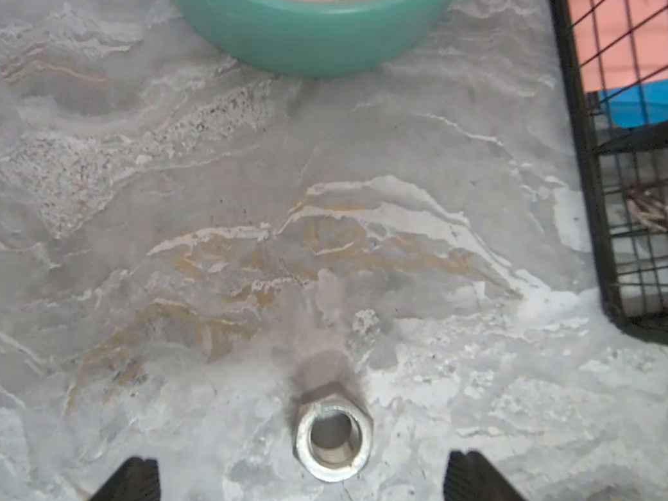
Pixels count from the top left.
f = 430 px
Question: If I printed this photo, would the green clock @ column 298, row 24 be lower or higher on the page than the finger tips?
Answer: higher

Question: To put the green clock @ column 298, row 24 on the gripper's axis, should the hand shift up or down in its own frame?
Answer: up

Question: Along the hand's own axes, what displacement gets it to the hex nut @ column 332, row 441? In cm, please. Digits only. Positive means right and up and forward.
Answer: [1.0, -3.4, 3.3]

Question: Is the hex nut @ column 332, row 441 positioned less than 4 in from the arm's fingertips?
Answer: yep

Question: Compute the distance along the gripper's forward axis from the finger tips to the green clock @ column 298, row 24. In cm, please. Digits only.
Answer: 6.9

